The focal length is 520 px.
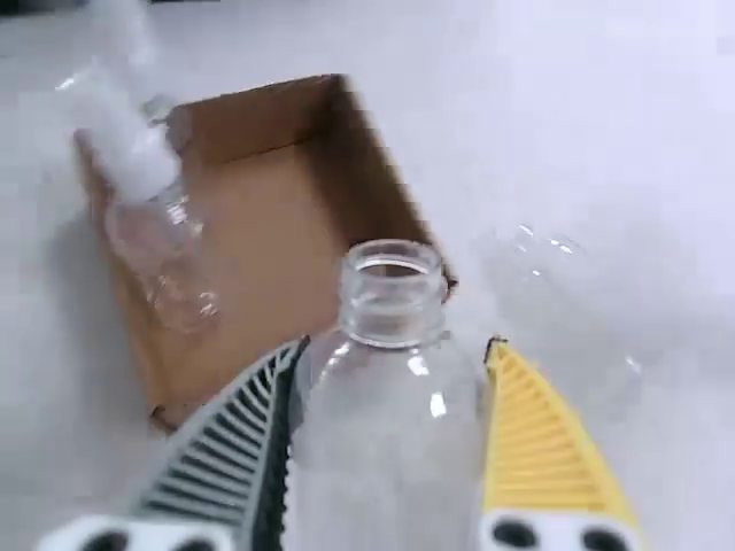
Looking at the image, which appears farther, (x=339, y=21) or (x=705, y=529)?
(x=339, y=21)

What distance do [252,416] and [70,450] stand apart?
20.8 cm

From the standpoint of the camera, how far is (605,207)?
37.6cm

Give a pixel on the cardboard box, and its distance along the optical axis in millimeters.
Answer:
(374, 173), 317 millimeters

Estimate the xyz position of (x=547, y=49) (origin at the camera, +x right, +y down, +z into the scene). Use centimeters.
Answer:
(15.6, -19.8, 45.5)

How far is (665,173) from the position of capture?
15.83 inches

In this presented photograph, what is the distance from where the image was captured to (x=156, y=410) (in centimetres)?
22.5

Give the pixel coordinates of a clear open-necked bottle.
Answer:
[391,413]

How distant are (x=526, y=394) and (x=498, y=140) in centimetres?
31.9

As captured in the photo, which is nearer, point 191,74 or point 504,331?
point 504,331

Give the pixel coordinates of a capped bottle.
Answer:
(154, 231)

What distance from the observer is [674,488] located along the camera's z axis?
280 mm

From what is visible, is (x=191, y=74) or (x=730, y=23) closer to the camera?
(x=191, y=74)

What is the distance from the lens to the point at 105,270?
30.1cm

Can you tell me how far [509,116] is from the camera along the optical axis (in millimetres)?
407

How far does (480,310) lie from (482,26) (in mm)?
277

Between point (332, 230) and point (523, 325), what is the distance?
133 millimetres

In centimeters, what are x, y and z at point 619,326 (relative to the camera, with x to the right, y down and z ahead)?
(15.7, 3.1, 32.7)

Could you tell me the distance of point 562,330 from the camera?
32.1 cm

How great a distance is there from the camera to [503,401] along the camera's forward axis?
0.348ft
